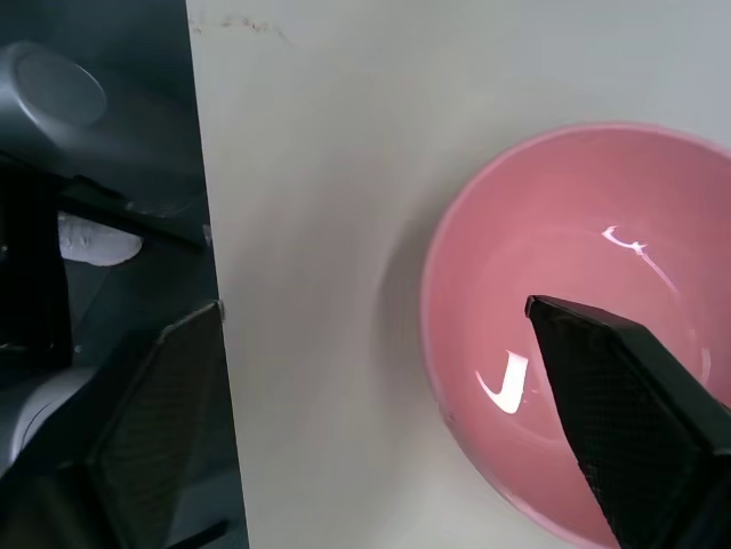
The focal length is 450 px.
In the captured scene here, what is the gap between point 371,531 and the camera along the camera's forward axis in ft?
0.551

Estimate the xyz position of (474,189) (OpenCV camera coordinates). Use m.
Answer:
(0.037, -0.027, 0.145)

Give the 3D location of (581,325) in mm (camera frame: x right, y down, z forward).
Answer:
(40, 9, 80)

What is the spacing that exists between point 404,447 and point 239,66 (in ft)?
0.636

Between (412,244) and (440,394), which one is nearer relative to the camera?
(440,394)

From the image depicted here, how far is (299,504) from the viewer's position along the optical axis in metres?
0.172

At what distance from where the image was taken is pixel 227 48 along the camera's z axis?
22.7cm

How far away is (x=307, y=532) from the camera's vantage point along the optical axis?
0.556ft

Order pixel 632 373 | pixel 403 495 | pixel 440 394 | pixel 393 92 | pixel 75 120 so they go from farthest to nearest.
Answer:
pixel 75 120 → pixel 393 92 → pixel 403 495 → pixel 440 394 → pixel 632 373

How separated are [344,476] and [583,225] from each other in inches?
5.44

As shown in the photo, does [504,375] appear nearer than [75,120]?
Yes

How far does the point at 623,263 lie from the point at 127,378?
18.3cm

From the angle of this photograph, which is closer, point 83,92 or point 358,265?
point 358,265

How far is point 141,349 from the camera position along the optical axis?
0.228 ft

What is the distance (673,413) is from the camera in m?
0.060

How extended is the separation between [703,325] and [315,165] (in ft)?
0.565

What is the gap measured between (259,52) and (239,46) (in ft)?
0.036

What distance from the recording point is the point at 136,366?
0.217ft

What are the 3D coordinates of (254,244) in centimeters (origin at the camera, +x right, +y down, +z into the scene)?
(-4.7, -1.3, 20.1)

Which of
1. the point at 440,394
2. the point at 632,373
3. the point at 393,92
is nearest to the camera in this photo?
the point at 632,373

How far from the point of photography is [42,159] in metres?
0.311

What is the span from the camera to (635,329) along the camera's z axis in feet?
0.239

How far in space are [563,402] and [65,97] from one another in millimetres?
354
